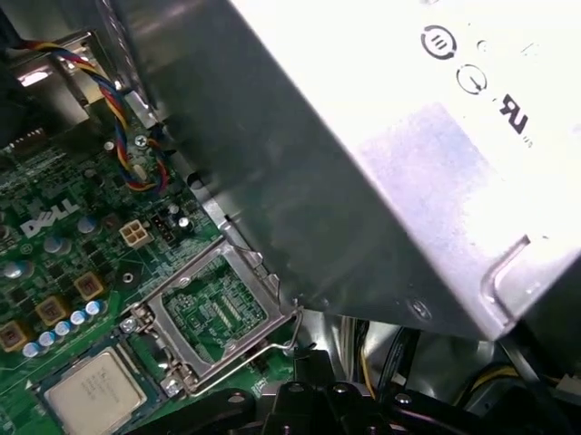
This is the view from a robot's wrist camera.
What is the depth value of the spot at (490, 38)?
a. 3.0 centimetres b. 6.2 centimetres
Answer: b. 6.2 centimetres
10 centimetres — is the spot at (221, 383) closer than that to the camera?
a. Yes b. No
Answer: b. No
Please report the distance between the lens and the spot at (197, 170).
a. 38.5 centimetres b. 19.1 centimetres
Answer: b. 19.1 centimetres
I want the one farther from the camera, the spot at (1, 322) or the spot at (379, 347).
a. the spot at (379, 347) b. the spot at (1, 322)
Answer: a. the spot at (379, 347)
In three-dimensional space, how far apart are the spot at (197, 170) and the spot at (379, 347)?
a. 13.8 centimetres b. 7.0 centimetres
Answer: a. 13.8 centimetres
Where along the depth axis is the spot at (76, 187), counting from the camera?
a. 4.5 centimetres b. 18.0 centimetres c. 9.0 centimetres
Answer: b. 18.0 centimetres
